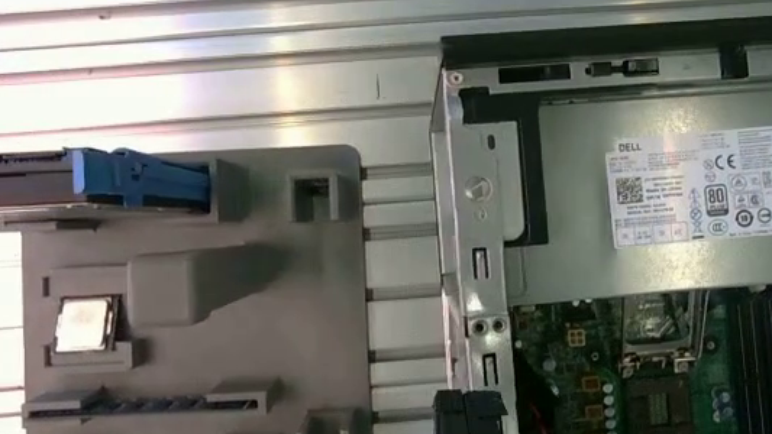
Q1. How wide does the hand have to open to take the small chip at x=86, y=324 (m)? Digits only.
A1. 0.034

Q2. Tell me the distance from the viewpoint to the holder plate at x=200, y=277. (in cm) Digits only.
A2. 23.5

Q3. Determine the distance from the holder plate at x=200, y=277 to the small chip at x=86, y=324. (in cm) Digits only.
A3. 17.4

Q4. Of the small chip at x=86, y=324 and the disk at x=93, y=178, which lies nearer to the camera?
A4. disk

